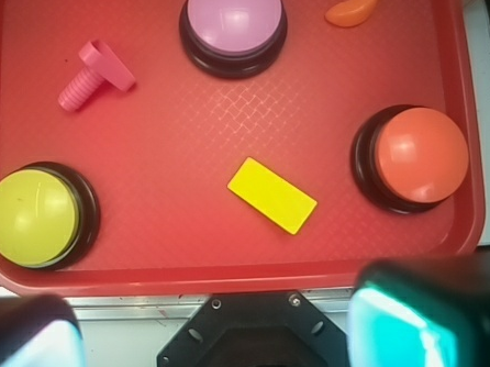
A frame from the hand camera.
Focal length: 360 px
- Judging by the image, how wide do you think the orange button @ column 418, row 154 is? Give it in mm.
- 68 mm
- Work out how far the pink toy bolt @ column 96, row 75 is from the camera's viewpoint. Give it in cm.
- 27.3 cm
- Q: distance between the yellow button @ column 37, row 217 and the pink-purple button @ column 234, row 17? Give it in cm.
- 20.2 cm
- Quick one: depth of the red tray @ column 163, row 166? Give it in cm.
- 29.1 cm
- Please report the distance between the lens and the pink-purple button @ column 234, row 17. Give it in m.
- 0.260 m
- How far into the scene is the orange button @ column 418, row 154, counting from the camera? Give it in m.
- 0.254 m
